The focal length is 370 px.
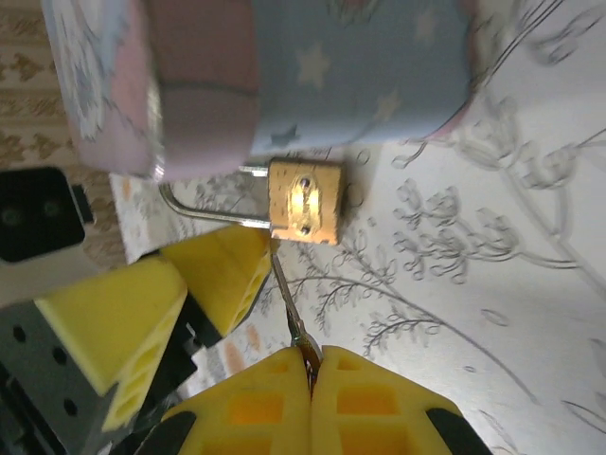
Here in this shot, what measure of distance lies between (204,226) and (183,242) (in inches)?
3.61

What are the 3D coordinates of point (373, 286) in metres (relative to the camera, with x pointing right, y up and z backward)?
(0.024, -0.021, -0.132)

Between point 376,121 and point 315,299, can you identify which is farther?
point 315,299

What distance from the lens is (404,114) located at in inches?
3.07

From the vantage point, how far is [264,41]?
55 mm

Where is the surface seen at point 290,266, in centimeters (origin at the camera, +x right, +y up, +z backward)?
(-0.8, -1.9, -17.9)

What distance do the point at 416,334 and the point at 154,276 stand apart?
8.7cm

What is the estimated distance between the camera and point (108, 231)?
746 millimetres

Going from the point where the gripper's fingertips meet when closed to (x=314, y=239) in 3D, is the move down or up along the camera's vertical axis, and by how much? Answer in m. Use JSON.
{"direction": "up", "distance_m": 0.031}

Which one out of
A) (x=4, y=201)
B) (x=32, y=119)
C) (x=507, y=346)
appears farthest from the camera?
(x=32, y=119)

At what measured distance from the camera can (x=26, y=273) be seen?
0.162m

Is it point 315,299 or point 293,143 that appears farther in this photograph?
point 315,299

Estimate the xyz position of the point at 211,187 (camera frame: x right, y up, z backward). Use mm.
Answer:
(-63, 27, -246)

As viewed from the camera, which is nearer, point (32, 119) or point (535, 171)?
point (535, 171)

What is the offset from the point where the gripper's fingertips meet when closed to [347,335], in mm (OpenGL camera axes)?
(16, -8, -57)

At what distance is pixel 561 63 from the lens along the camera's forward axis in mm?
72

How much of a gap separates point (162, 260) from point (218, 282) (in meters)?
0.054

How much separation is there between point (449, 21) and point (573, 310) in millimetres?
68

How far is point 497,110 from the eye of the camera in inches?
3.30

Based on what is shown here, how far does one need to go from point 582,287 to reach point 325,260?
92 millimetres

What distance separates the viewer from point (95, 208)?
731 mm

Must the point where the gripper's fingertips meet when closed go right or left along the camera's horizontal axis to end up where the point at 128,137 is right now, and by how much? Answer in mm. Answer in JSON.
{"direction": "left", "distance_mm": 31}

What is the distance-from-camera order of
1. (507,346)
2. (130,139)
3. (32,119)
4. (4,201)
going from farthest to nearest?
(32,119), (4,201), (507,346), (130,139)

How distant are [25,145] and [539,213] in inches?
32.51

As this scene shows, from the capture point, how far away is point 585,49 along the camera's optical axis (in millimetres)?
68

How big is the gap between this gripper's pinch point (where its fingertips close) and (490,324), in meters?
0.048

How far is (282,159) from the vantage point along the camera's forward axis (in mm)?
127
